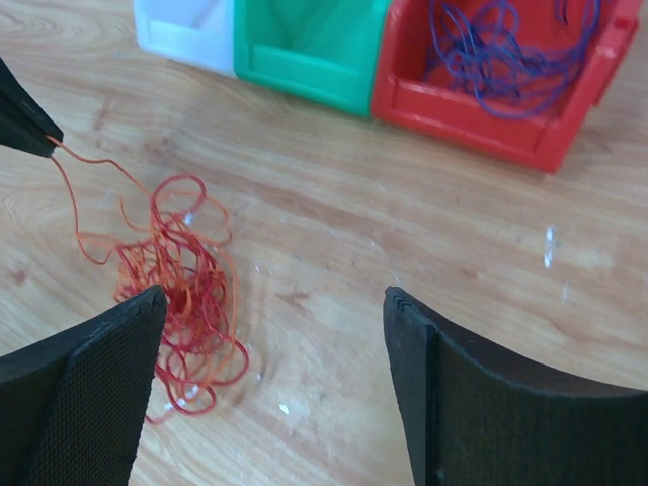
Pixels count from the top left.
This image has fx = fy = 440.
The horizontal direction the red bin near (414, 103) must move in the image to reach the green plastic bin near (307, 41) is left.
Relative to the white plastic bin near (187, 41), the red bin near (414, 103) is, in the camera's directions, 17 centimeters right, 8 centimeters down and 9 centimeters back.
